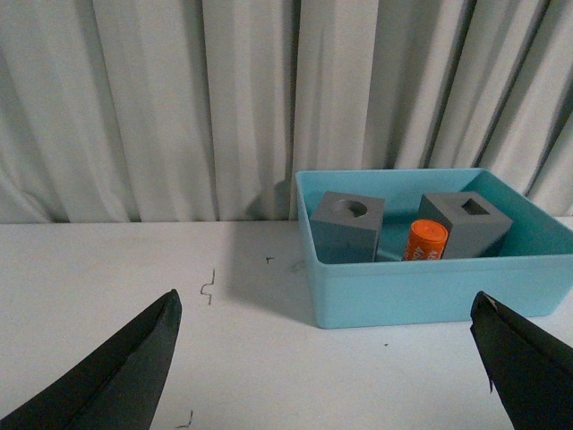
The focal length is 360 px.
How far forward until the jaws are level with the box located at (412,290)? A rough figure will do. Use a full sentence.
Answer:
Looking down the gripper's axis, the fingertips are behind the box located at (412,290) by 9 inches.
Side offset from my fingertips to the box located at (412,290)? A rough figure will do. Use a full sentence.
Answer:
To line the gripper up with the box located at (412,290), it needs to move 5 inches to the right.
